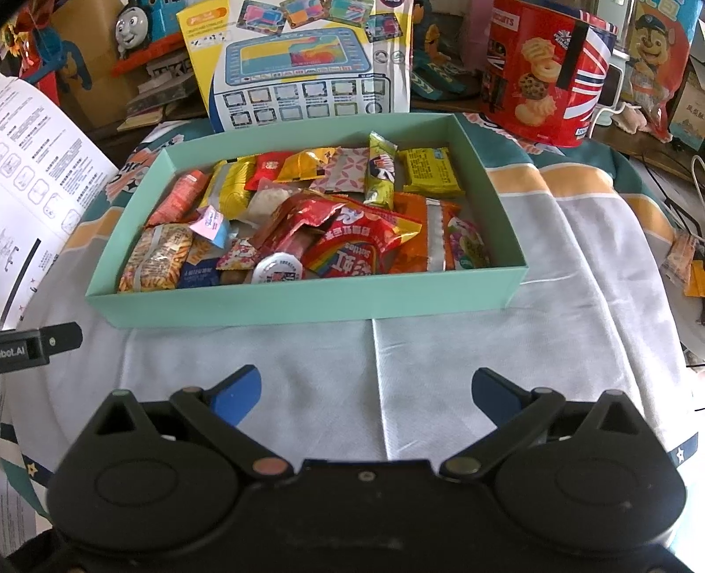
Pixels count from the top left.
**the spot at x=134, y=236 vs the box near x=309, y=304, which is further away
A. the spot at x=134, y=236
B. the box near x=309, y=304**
A

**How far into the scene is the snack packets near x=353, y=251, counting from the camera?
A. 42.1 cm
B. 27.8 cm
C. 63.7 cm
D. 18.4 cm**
B

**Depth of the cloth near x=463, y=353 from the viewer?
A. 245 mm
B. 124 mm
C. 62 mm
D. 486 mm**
A

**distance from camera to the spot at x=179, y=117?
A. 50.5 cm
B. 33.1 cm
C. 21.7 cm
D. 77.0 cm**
A

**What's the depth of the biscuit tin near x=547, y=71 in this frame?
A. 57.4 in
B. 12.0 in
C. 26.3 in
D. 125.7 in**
B

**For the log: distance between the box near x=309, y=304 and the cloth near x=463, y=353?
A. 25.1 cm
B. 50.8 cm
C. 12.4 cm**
C

